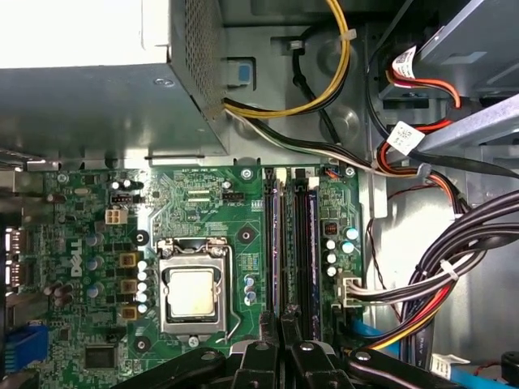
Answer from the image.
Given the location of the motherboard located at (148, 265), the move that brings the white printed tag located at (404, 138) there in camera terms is 15 cm to the left, 8 cm down and 7 cm forward.
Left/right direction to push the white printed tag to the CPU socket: left.
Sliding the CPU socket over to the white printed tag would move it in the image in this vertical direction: up.
